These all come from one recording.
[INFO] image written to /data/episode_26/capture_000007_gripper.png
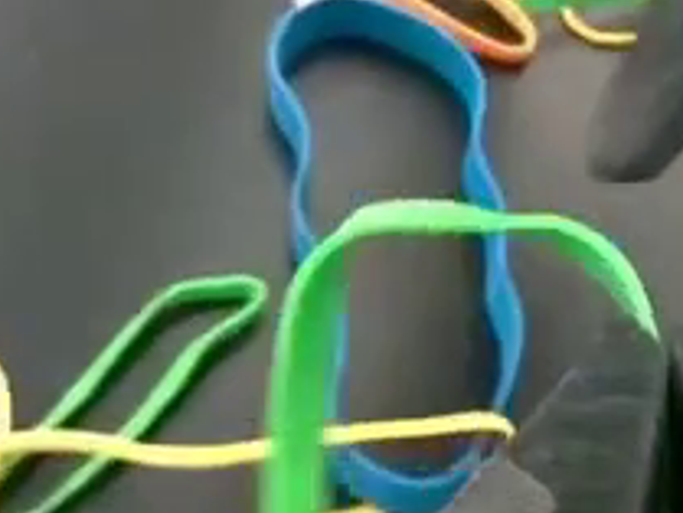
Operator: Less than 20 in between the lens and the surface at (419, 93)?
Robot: Yes.
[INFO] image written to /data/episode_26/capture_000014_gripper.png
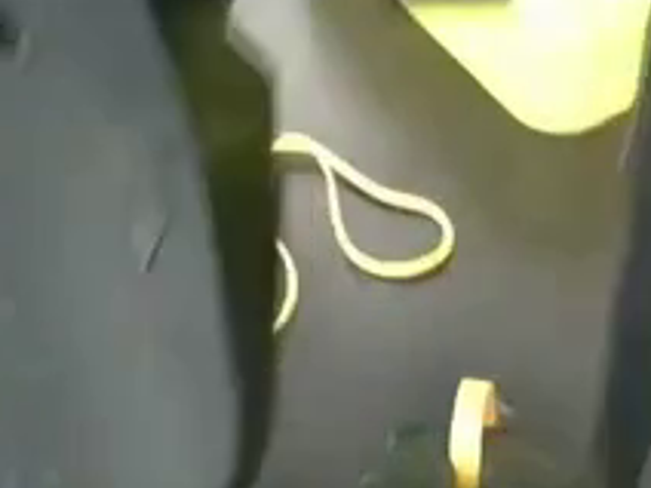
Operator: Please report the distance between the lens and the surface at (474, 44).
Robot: Around 12.8 in.
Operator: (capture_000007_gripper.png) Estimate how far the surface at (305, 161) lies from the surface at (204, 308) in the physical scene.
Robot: Around 1.8 in.
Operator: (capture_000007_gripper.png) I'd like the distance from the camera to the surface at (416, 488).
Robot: Around 8.9 in.
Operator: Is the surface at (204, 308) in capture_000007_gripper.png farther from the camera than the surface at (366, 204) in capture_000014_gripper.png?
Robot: No.
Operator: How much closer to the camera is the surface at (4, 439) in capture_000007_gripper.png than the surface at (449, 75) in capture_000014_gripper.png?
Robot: 4.0 in.
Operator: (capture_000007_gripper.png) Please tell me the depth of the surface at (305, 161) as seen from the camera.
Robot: Around 10.9 in.
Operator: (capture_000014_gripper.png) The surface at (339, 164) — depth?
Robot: Around 12.4 in.
